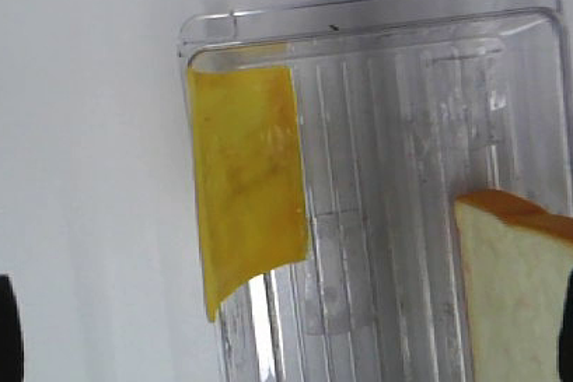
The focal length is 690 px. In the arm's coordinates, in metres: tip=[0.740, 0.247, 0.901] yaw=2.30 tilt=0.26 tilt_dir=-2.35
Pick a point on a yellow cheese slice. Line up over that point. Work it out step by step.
Yellow cheese slice: at (248, 175)
Going straight down, the gripper lands at: (290, 174)
Offset right in the picture ≈ -0.016 m
Offset up in the picture ≈ 0.001 m
Picture right, in the arm's axes = (cos(yaw), sin(yaw)) = (cos(2.30), sin(2.30)) = (-0.666, 0.746)
Picture up, in the arm's axes = (-sin(yaw), cos(yaw)) = (-0.746, -0.666)
Move = offset right · picture right + offset up · picture up = -0.016 · (-0.666, 0.746) + 0.001 · (-0.746, -0.666) = (0.010, -0.013) m
Target = tip + move = (0.740, 0.247) + (0.010, -0.013) = (0.750, 0.234) m
Length of the move = √(0.010² + (-0.013)²) = 0.016 m
Lined up already (within 0.02 m)? 0.016 < 0.02, so yes
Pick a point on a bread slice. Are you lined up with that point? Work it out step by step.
Bread slice: at (523, 249)
Going straight down, the gripper lands at: (290, 174)
Offset right in the picture ≈ 0.080 m
Offset up in the picture ≈ -0.017 m
Picture right, in the arm's axes = (cos(yaw), sin(yaw)) = (cos(2.30), sin(2.30)) = (-0.666, 0.746)
Picture up, in the arm's axes = (-sin(yaw), cos(yaw)) = (-0.746, -0.666)
Move = offset right · picture right + offset up · picture up = 0.080 · (-0.666, 0.746) + (-0.017) · (-0.746, -0.666) = (-0.041, 0.071) m
Target = tip + move = (0.740, 0.247) + (-0.041, 0.071) = (0.699, 0.318) m
Length of the move = √((-0.041)² + 0.071²) = 0.082 m
Lined up (within 0.02 m)? 0.082 ≥ 0.02, so no
